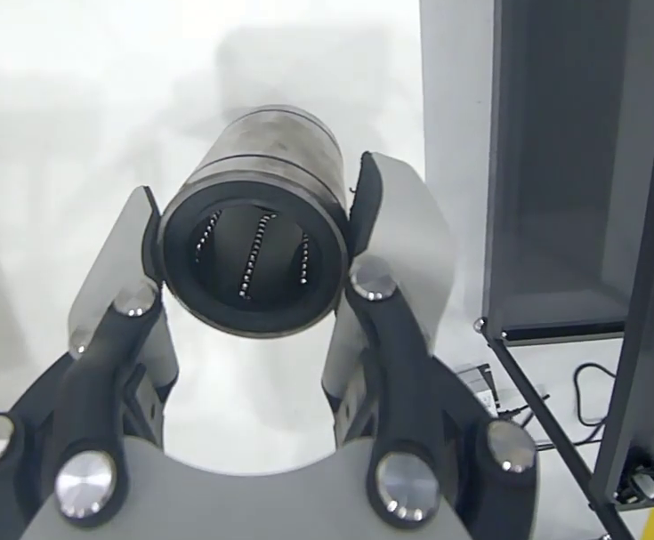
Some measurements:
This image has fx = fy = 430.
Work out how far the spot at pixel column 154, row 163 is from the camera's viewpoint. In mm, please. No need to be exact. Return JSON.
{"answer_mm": 177}
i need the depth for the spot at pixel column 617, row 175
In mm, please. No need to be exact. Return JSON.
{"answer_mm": 799}
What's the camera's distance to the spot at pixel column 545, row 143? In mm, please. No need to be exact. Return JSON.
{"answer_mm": 768}
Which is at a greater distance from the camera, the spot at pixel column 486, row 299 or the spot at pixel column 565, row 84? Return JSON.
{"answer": "spot at pixel column 486, row 299"}
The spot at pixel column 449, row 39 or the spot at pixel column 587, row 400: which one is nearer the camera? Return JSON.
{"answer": "spot at pixel column 449, row 39"}
